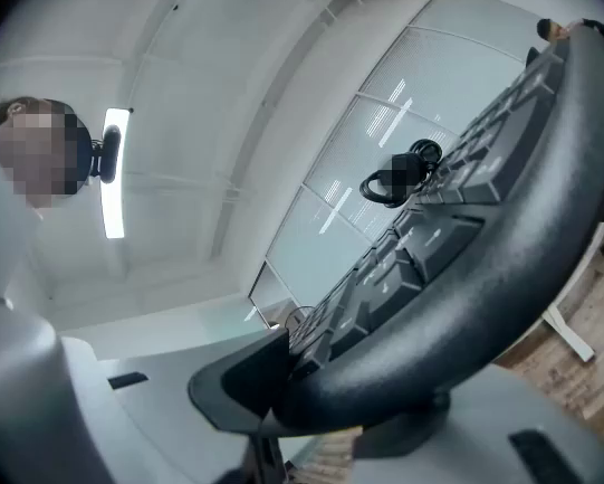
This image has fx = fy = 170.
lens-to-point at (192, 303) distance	2.27 meters
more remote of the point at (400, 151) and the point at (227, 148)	The point at (227, 148)
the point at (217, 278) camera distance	2.81 meters
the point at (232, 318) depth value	2.33 meters
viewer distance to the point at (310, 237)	1.76 meters
